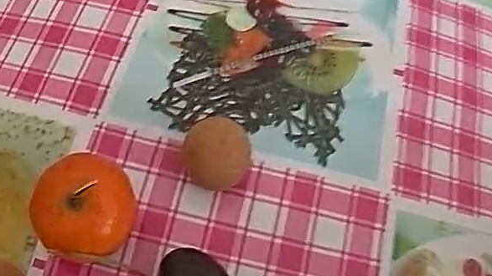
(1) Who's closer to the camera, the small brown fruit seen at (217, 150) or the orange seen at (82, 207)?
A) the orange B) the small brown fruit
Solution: A
